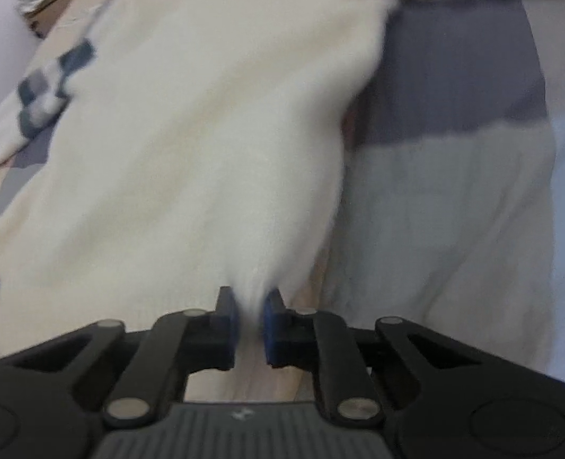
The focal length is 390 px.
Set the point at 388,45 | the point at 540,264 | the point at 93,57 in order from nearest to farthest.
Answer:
the point at 540,264 < the point at 388,45 < the point at 93,57

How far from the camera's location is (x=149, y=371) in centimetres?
6.8

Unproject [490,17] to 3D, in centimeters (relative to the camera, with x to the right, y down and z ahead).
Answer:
(18.8, -18.0, 27.5)

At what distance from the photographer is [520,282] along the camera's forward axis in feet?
0.620

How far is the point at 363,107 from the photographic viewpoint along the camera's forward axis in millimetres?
277

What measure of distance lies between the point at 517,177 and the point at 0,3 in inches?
63.58

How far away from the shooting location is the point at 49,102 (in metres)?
0.503

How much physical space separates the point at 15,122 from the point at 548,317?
2.399ft

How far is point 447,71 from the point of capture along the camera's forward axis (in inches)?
10.07

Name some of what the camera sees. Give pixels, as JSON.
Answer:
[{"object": "garment", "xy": [186, 128]}]

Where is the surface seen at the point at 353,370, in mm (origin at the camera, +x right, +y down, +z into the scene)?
(14, 27, 72)

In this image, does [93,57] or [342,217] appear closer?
[342,217]

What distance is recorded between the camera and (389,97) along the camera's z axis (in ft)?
0.883

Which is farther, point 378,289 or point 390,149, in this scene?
point 390,149

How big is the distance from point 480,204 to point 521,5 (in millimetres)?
225

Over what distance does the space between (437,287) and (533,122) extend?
13.1 cm

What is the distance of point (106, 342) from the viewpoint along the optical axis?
7.8 cm

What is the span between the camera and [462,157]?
22.7 centimetres
